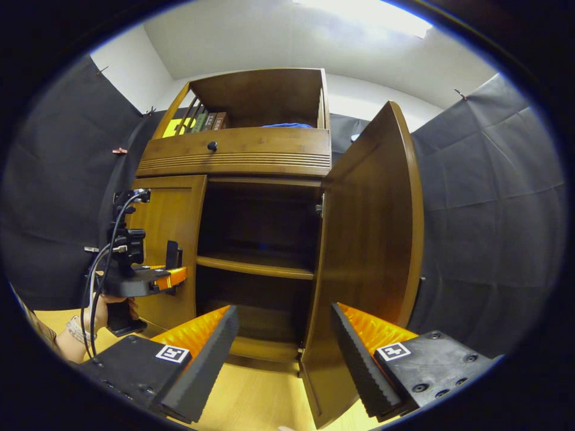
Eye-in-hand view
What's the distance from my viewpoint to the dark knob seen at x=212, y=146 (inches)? 16.6 in or so.
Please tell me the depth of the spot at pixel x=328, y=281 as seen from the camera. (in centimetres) 29.3 cm.
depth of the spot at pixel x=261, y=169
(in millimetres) About 413 mm.
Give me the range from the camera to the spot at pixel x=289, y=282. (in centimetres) Looks like 69.4 cm.
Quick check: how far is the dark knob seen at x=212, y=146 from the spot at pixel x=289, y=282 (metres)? Close to 0.589 m.
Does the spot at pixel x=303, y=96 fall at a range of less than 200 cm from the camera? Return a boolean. true
